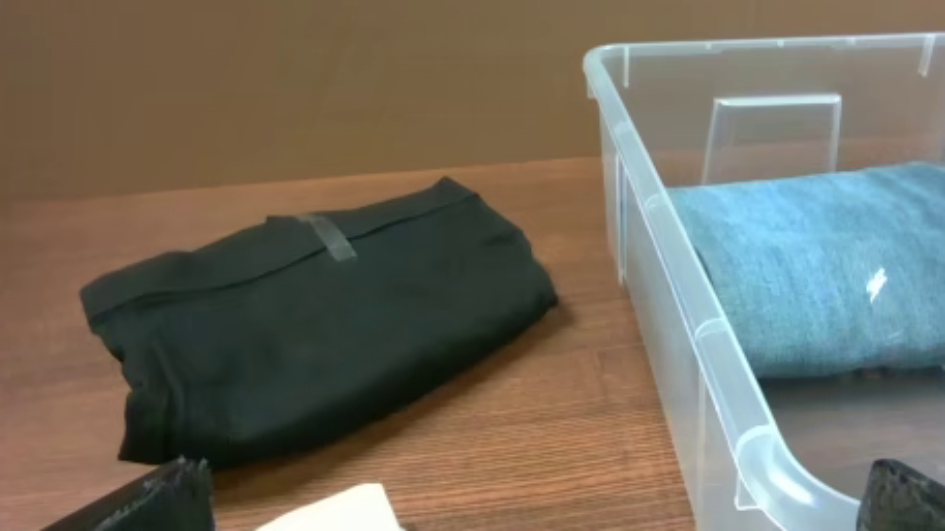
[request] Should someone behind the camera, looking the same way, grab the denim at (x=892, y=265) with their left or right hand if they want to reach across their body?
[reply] left
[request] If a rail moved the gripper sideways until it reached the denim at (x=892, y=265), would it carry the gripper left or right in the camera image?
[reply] right
